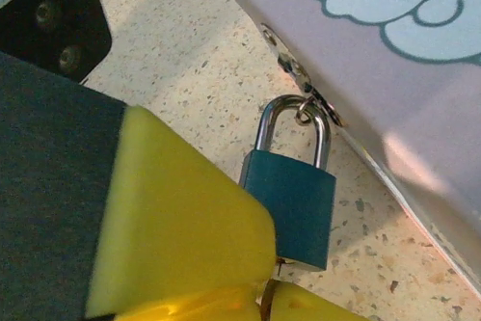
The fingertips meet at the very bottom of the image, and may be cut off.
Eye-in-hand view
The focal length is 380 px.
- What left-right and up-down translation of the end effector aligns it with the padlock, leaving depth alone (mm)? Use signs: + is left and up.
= [-6, 28]
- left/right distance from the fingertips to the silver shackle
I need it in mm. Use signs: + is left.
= -6
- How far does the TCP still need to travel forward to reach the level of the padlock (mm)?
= 9
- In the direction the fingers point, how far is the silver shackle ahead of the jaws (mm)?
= 39
